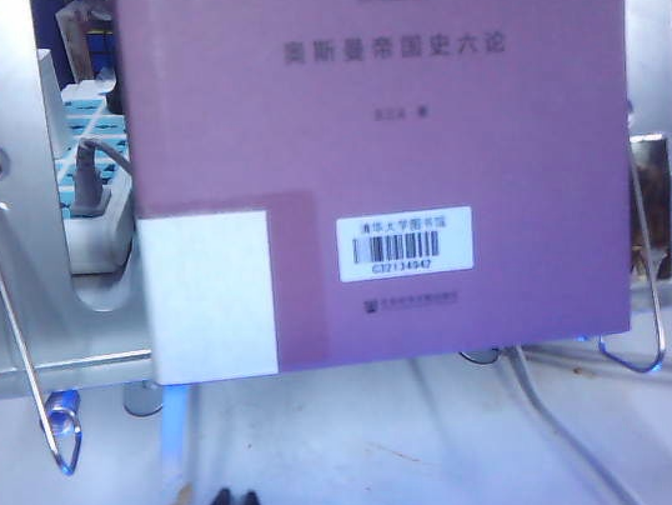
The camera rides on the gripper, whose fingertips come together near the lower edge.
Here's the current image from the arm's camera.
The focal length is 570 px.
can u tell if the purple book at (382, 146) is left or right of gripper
right
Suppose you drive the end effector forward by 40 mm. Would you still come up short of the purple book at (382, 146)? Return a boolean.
true
